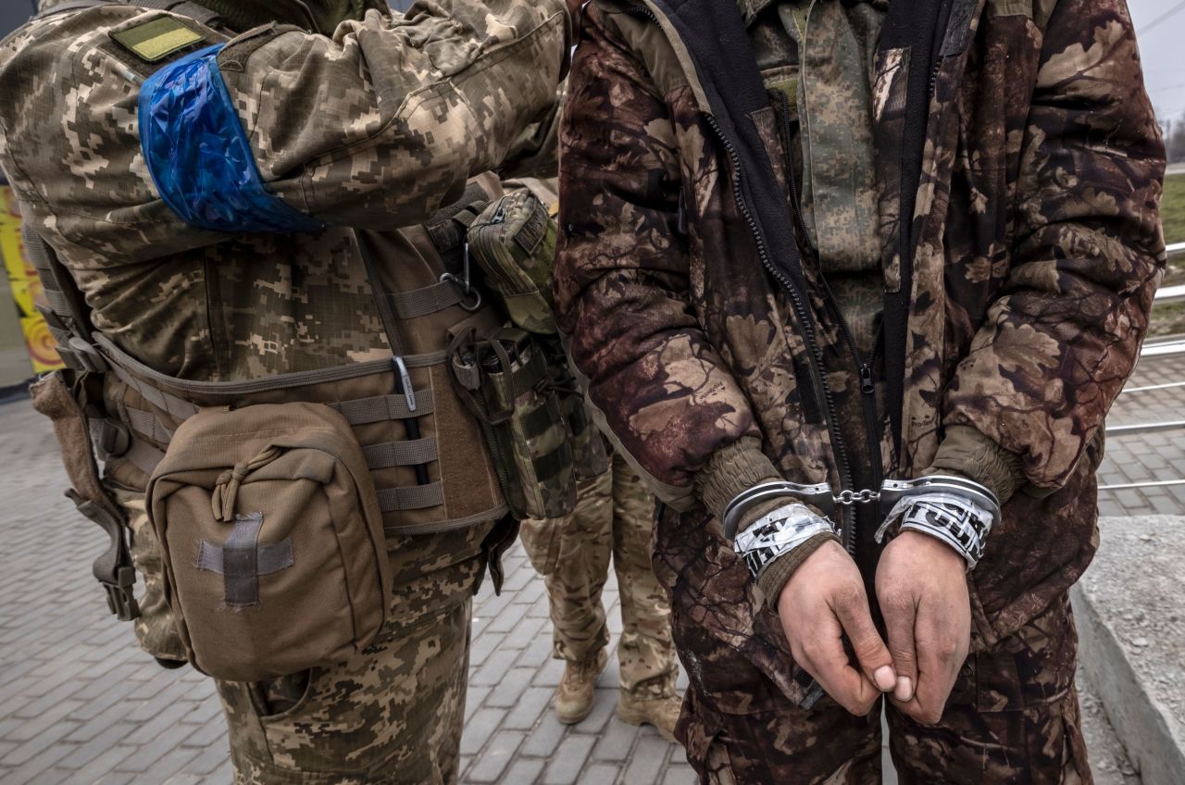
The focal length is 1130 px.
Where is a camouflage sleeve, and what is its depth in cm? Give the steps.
Pixel: (634, 275)
Edge pixels: (588, 8), (680, 506)
Span in pixels = √((680 − 588)² + (506 − 8)²) = 506 px
Physical span ≈ 53.2 cm
Distance = focal length × physical span ÷ span in pixels = 1130 × 53.2 ÷ 506 = 118.8 cm
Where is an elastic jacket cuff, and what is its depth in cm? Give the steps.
Pixel: (979, 461)
Edge pixels: (941, 443), (1023, 482)
Span in pixels = √((1023 − 941)² + (482 − 443)²) = 91 px
Physical span ≈ 8.6 cm
Distance = focal length × physical span ÷ span in pixels = 1130 × 8.6 ÷ 91 = 106.8 cm
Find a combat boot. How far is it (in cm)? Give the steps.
Pixel: (579, 688)
Edge pixels: (562, 721), (602, 649)
Span in pixels = √((602 − 562)² + (721 − 649)²) = 82 px
Physical span ≈ 16.4 cm
Distance = focal length × physical span ÷ span in pixels = 1130 × 16.4 ÷ 82 = 226.0 cm
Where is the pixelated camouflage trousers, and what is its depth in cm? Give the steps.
Pixel: (588, 572)
Edge pixels: (583, 484), (635, 692)
Span in pixels = √((635 − 583)² + (692 − 484)²) = 214 px
Physical span ≈ 40.7 cm
Distance = focal length × physical span ÷ span in pixels = 1130 × 40.7 ÷ 214 = 214.9 cm
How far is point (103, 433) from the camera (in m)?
1.425
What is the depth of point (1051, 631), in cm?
116.5
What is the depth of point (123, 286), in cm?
128.4
